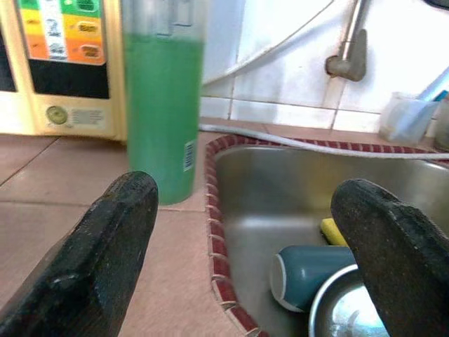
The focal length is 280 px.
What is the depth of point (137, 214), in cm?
8.2
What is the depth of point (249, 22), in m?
0.42
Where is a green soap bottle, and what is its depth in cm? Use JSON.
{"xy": [160, 105], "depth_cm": 20.7}
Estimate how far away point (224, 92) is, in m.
0.47
